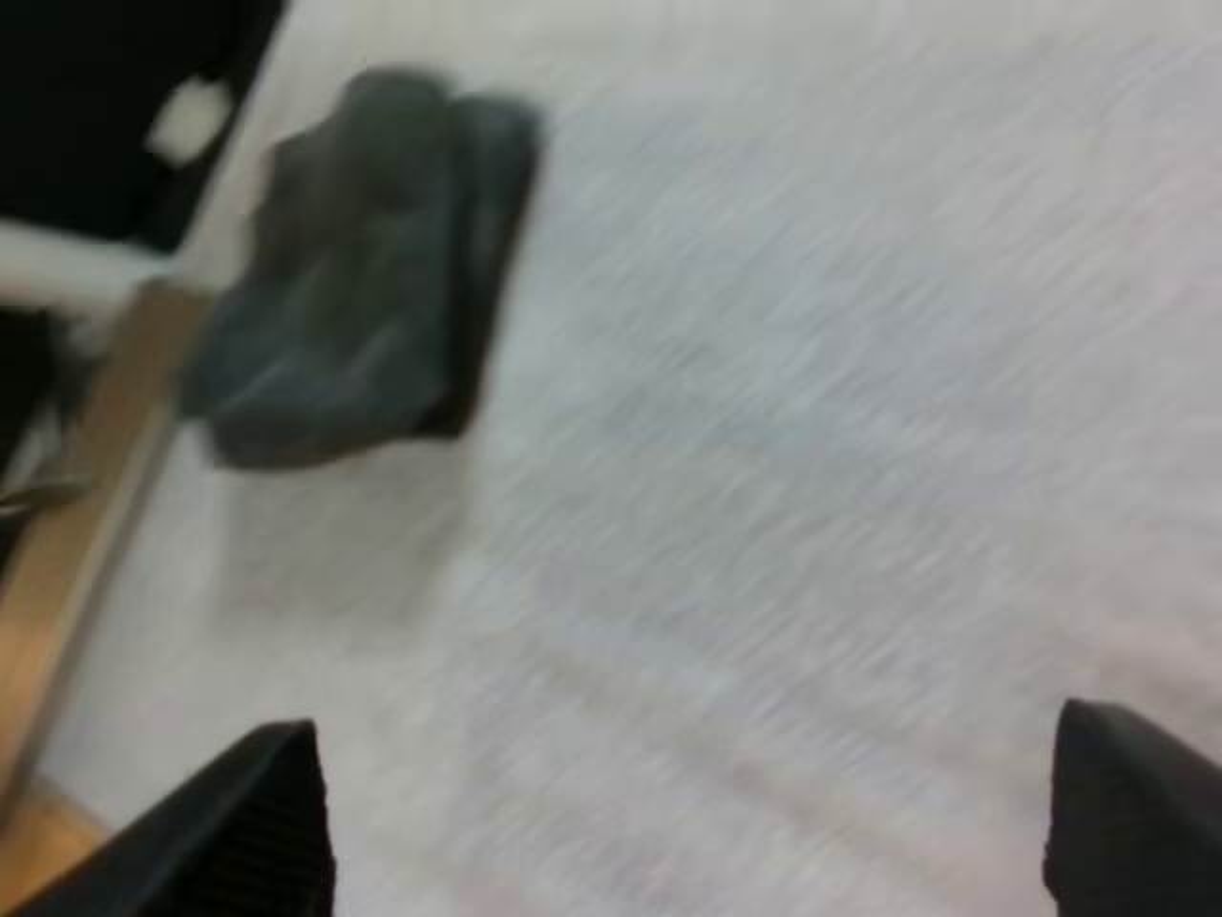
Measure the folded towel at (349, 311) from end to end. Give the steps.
Actual size ≈ 18.5 cm
Opposite edges: (309, 465), (414, 68)
Size in pixels = √((414 − 309)² + (465 − 68)²) = 411 px
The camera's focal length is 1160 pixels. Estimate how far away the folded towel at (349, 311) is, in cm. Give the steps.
Depth = focal length × actual size ÷ size in pixels = 1160 × 18.5 ÷ 411 = 52.2 cm
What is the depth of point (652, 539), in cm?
42.5
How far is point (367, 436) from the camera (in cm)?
50.4
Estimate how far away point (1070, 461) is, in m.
0.345
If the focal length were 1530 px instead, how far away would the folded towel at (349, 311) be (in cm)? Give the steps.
Depth = focal length × actual size ÷ size in pixels = 1530 × 18.5 ÷ 411 = 68.9 cm
